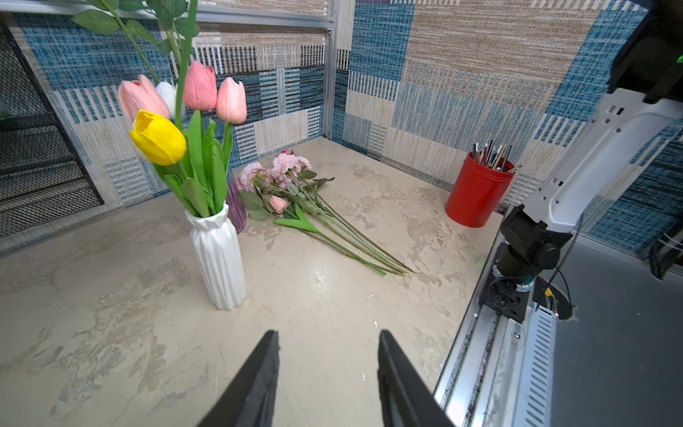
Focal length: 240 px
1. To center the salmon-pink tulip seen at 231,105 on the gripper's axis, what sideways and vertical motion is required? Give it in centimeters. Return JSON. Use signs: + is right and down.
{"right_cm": -10.8, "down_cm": -6.2}
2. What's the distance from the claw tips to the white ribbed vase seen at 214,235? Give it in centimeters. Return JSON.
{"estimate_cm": 27.0}
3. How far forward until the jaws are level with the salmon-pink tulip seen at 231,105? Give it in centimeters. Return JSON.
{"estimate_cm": 21.8}
